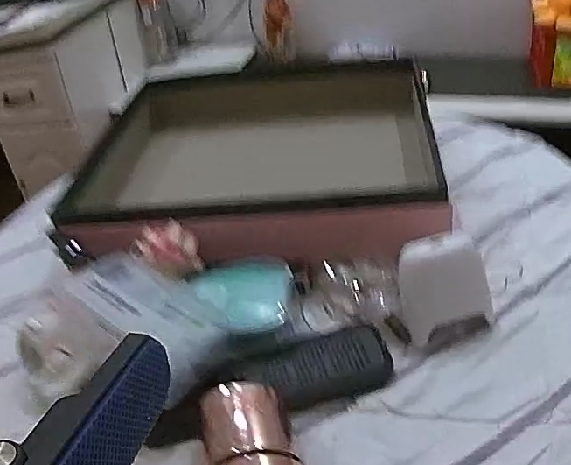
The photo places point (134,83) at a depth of 147 centimeters.
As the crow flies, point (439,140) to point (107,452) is 44 centimeters.
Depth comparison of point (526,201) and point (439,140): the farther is point (439,140).
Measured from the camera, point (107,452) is 9 centimeters away.
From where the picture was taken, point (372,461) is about 25 centimeters away.
